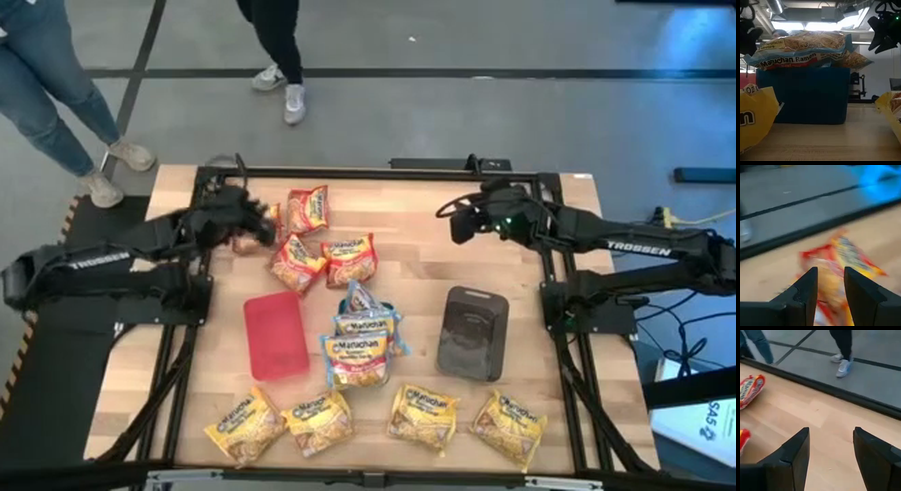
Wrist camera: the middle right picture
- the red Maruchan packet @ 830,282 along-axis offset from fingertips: 126 mm
